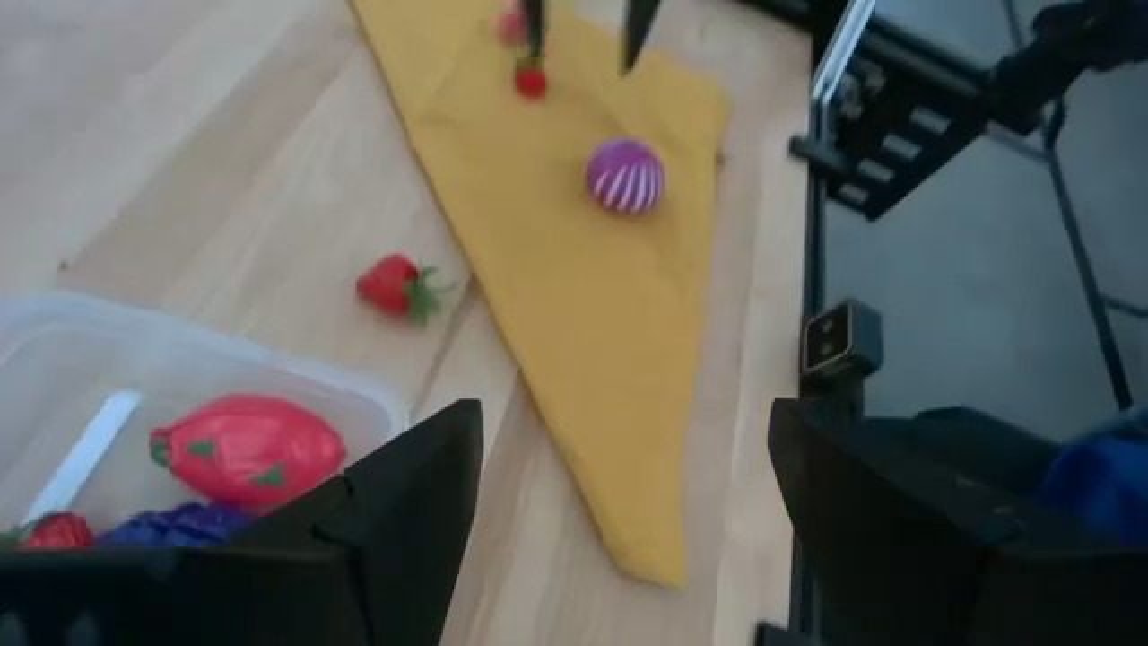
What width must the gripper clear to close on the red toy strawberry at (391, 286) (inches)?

1.2 inches

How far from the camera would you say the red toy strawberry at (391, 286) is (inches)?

12.3 inches

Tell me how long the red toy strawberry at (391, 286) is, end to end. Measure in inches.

1.7 inches

